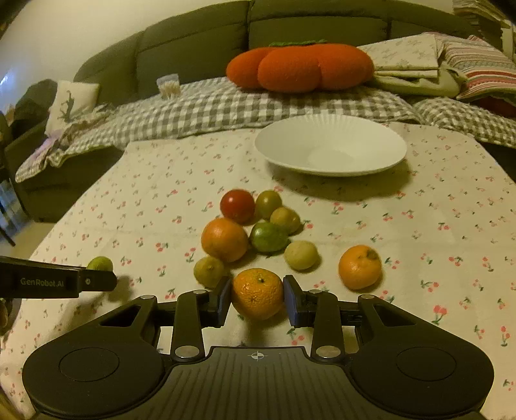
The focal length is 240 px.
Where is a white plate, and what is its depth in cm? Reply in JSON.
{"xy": [332, 118], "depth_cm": 37.1}
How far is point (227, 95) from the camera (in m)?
0.49
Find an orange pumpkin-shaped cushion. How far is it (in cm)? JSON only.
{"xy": [300, 68], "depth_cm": 39.2}
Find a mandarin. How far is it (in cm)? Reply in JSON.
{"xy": [258, 291], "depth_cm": 12.5}
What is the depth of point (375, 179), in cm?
27.9
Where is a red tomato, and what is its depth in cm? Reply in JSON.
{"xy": [237, 206], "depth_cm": 24.2}
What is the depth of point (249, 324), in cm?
16.5
